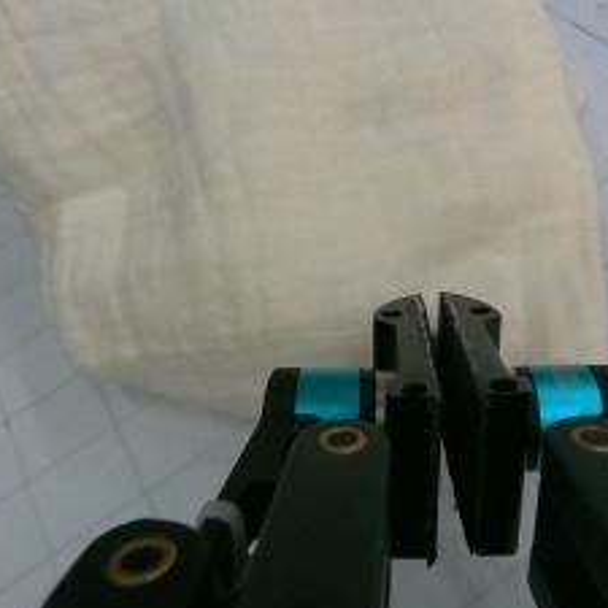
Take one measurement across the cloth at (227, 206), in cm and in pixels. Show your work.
Physical size ~ 12.7 cm
Opposite edges: (20, 206), (595, 206)
Size in the image = 595 - 20 = 575 px
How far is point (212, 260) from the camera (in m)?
0.114
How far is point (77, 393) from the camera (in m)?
0.149
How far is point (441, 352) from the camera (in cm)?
9.7
